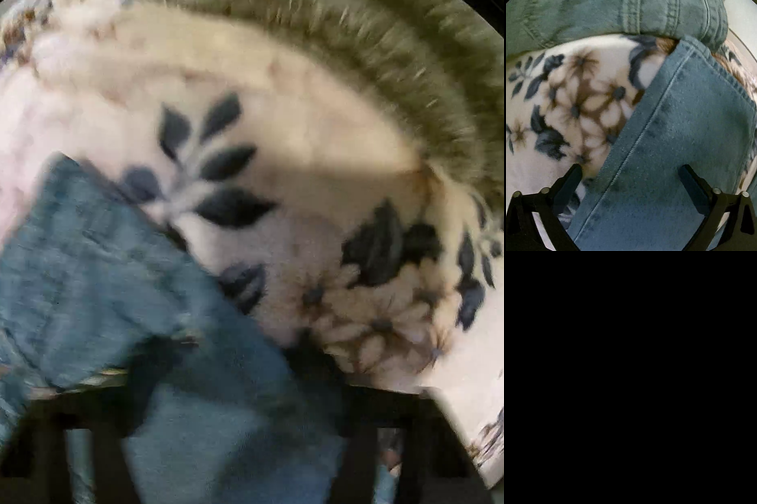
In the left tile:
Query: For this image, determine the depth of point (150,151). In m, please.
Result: about 0.096 meters
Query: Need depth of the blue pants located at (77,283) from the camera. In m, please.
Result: about 0.099 meters
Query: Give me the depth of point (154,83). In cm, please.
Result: about 9.3 centimeters
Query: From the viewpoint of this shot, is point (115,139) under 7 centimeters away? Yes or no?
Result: no
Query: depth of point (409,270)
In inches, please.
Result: about 3.8 inches
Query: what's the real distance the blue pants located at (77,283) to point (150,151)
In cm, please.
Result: about 7.2 centimeters
